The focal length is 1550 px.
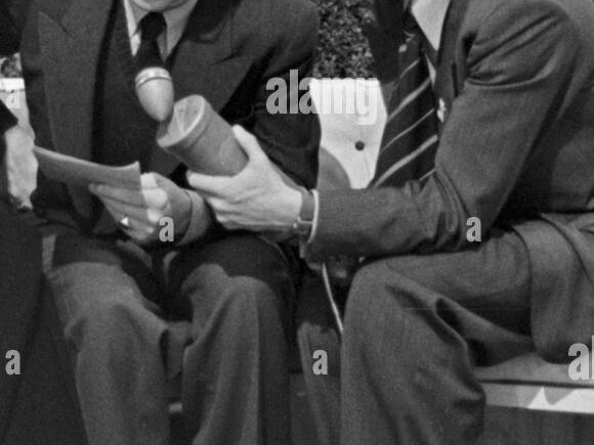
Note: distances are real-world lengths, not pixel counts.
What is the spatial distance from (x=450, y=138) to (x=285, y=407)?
0.61m

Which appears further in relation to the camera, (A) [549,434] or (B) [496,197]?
(A) [549,434]

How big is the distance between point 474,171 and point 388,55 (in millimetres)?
527

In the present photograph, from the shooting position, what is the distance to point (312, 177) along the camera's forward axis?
10.9 feet

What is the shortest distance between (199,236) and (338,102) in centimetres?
96

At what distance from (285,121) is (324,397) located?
0.60 metres

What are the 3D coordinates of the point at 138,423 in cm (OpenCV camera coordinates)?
(-30, 38, 295)

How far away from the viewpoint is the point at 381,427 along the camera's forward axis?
9.62 feet

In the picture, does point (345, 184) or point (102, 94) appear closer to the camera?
point (102, 94)

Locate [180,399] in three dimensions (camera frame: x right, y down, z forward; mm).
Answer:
(-228, 348, 3080)

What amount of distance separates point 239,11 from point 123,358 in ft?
2.70

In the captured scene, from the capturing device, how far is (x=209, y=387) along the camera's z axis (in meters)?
3.01

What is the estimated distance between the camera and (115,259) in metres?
3.20

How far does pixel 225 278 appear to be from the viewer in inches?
119

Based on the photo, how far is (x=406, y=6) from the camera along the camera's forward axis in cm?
330

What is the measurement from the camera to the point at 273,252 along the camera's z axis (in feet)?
10.3

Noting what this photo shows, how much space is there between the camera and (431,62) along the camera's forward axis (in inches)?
128

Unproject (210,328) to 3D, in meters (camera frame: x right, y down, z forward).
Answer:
(-0.16, 0.20, 2.98)

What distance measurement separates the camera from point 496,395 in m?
3.13

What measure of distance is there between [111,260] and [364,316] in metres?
0.57
